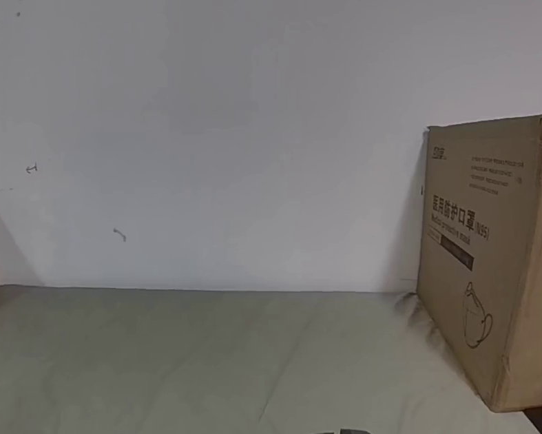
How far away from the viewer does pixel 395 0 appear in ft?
3.269

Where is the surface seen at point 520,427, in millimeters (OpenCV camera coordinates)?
(397, 340, 481)

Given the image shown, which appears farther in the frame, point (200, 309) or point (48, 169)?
point (48, 169)

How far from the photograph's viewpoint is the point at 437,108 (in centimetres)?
104.0

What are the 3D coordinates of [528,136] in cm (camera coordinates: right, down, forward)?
(37.8, -13.3, 49.5)

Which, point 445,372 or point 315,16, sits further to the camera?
point 315,16

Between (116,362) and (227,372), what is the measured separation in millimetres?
244

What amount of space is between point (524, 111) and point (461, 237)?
0.573 meters

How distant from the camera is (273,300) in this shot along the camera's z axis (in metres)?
1.081

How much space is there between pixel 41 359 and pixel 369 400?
70.0cm

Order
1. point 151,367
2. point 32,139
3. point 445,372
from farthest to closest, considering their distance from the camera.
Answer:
point 32,139 > point 151,367 > point 445,372

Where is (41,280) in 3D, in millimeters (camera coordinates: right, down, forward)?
(-831, 199, 1260)

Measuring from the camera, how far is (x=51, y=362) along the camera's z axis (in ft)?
2.425

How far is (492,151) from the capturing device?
62.8cm

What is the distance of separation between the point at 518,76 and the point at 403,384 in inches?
38.30

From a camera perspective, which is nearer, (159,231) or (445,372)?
(445,372)

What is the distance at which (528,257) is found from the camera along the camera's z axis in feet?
1.608

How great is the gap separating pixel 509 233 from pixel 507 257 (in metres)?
0.042

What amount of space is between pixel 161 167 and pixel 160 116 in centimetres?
15.2

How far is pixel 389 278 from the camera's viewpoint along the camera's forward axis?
3.750 feet

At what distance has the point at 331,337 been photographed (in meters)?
0.846

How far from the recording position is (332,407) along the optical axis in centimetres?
59.4

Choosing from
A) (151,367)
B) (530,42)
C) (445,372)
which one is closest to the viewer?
(445,372)
